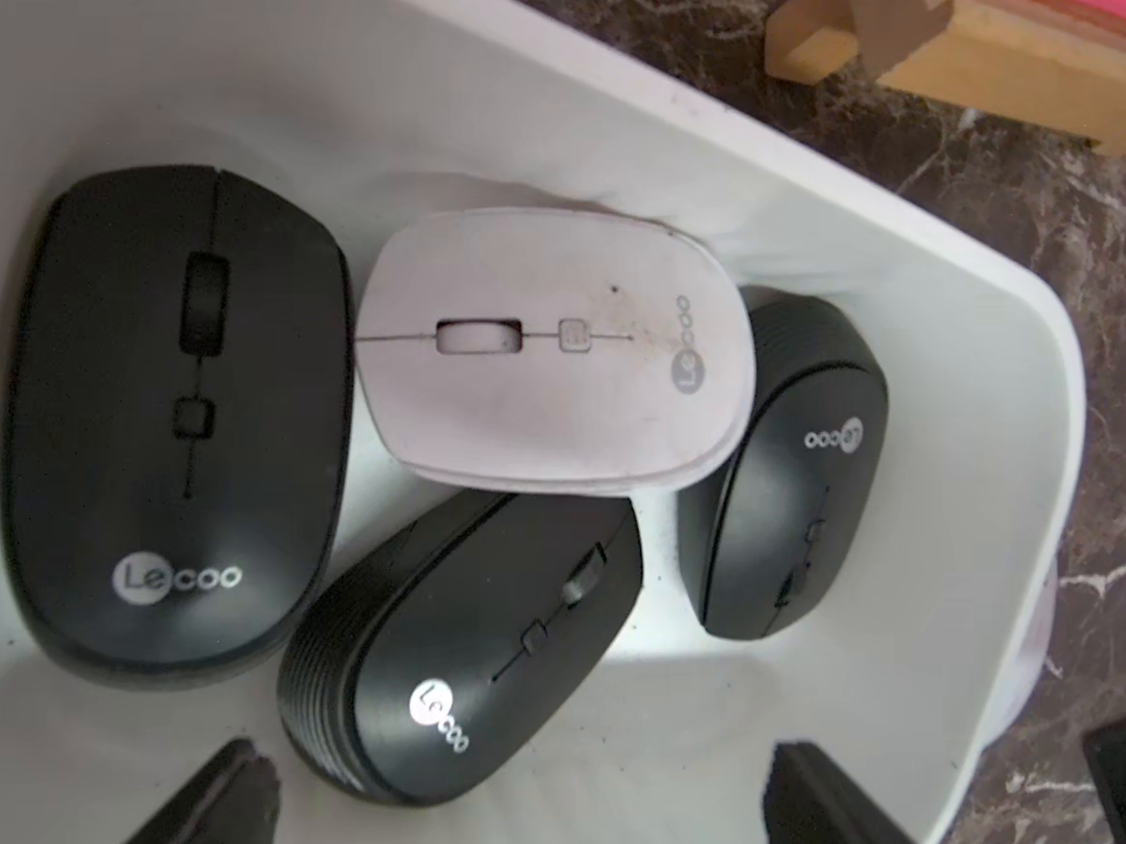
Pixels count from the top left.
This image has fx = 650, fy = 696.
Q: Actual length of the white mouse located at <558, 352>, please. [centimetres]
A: approximately 8.8 centimetres
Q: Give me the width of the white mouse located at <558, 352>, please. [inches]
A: approximately 2.2 inches
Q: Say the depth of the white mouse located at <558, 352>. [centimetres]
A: approximately 13.4 centimetres
